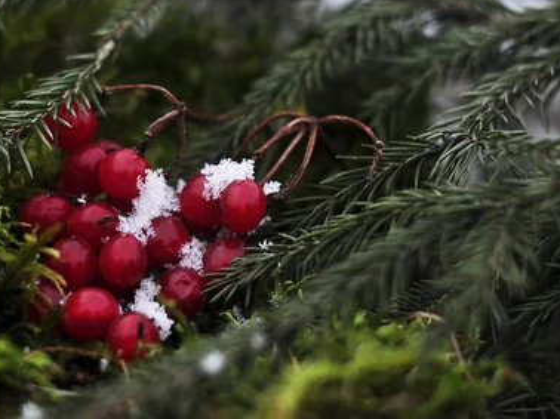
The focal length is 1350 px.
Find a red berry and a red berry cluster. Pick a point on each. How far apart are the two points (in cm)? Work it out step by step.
Red berry: at (122, 262), depth ≈ 22.0 cm
Red berry cluster: at (151, 221), depth ≈ 23.0 cm
Offset across the image ≈ 0.8 cm
Depth offset = 23.0 - 22.0 = 1.0 cm
Total distance = sqrt(offset across the image^2 + depth offset^2) = sqrt(0.8^2 + 1.0^2) = 1.3 cm
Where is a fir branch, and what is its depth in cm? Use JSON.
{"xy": [354, 190], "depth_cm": 23.2}
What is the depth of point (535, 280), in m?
0.23
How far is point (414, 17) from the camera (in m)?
0.29
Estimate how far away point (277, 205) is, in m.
0.24
